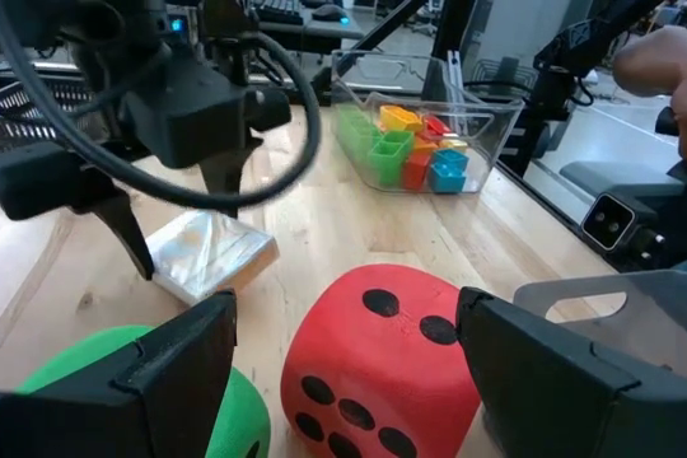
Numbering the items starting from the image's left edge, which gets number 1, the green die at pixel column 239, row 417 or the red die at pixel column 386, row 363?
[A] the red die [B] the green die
B
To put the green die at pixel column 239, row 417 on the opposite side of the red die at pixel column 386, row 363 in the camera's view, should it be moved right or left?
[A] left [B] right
B
